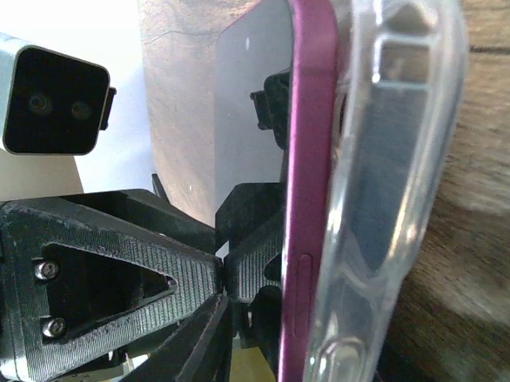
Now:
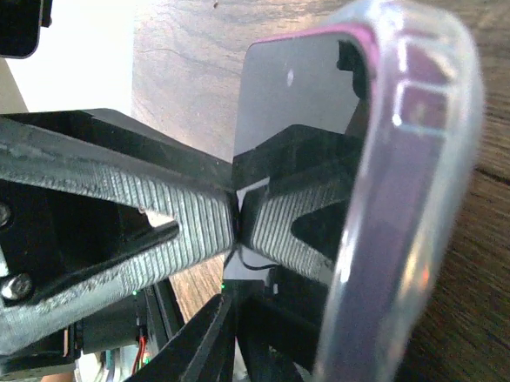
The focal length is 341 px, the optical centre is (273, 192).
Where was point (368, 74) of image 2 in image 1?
moved
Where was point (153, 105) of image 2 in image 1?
[166, 96]
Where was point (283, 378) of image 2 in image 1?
moved
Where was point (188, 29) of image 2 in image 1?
[187, 0]
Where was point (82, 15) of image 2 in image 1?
[87, 16]
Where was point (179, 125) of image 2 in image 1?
[192, 110]
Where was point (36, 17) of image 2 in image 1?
moved
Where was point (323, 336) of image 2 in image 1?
moved
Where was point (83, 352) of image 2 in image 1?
[127, 356]
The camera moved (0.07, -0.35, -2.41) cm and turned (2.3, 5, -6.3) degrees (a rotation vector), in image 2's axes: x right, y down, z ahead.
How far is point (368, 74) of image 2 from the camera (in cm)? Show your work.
Same point in image 1: it moved, so can't triangulate
Estimated depth ≈ 6.4 cm
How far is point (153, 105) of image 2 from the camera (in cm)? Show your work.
Same point in image 1: (166, 96)
Lens distortion: small
Without the rotation = (166, 96) rotated by (-2.3, -5, 6.3) degrees = (145, 95)
Parallax in y = 95 - 105 = -10 px
Pixels from centre = 95 - 192 = -97 px
Depth = (focal length × move down - pixels from centre × move ahead) / parallax = (341 × (-0.35) - (-97) × (-2.41)) / (-10) = (-119.35 - 233.77) / (-10) = -353.12 / (-10) = 35.3 cm
